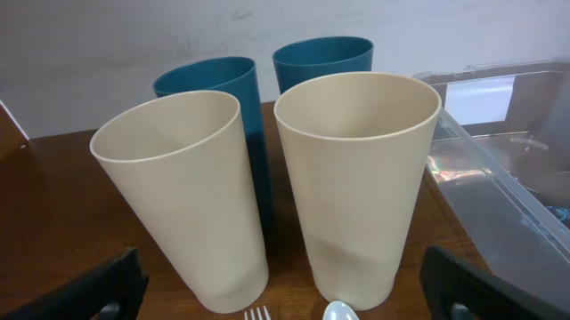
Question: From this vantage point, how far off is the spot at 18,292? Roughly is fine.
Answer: 29 centimeters

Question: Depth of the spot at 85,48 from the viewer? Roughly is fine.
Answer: 51 centimeters

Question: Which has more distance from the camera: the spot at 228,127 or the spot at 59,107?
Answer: the spot at 59,107

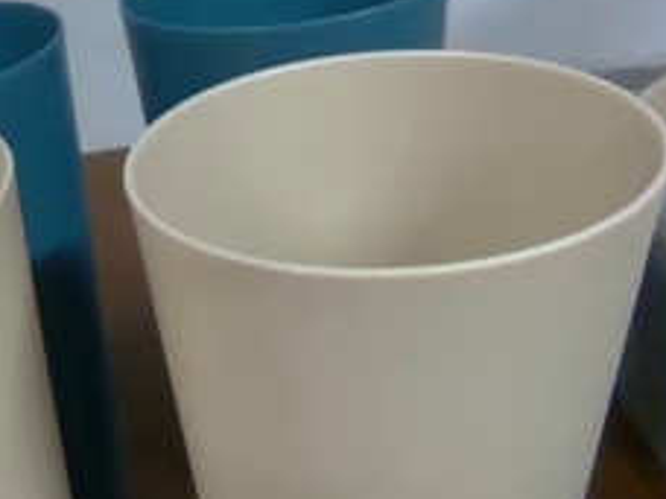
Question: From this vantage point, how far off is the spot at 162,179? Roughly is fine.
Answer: 18 centimeters

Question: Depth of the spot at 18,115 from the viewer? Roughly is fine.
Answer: 22 centimeters

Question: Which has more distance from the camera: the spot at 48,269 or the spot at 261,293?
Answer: the spot at 48,269

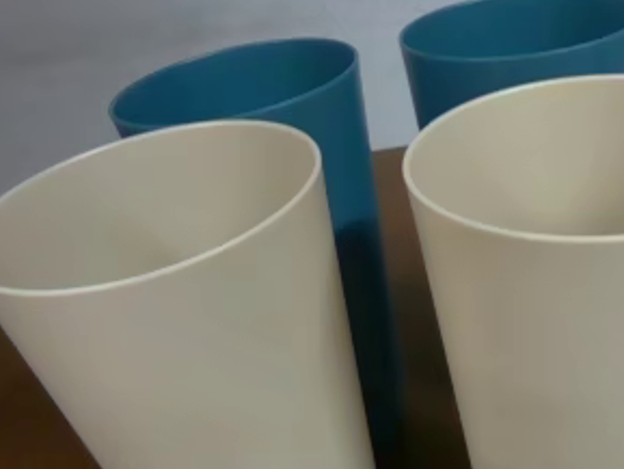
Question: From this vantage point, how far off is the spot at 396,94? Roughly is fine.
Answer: 56 centimeters

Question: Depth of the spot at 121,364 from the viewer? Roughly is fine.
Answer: 16 centimeters

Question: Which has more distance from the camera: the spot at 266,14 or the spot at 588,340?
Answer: the spot at 266,14

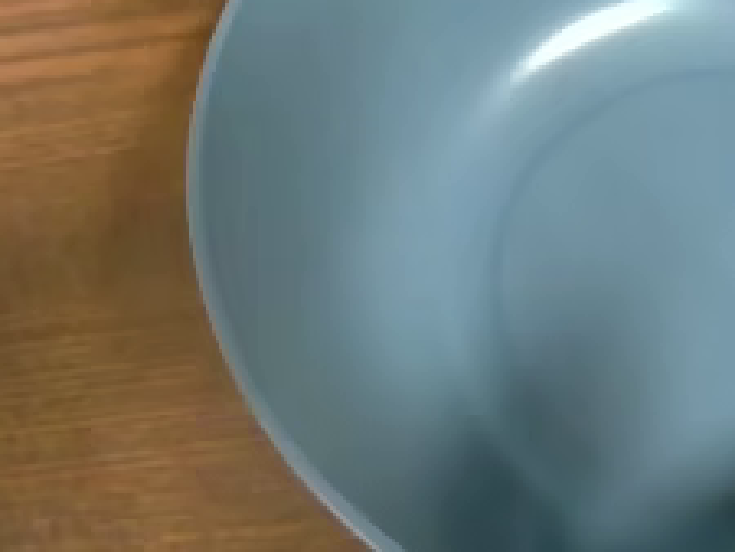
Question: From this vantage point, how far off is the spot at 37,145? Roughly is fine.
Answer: 26 centimeters

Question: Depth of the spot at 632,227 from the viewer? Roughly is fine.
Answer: 21 centimeters

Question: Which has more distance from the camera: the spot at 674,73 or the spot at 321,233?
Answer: the spot at 674,73

